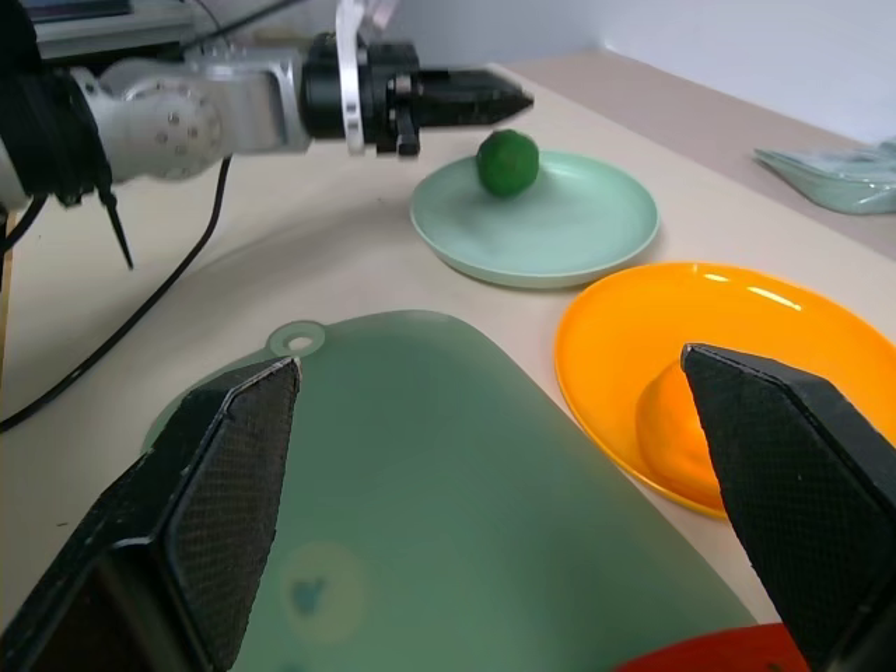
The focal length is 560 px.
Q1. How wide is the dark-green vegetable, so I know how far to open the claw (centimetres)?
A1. ~5.5 cm

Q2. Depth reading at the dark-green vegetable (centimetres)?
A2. ~44.6 cm

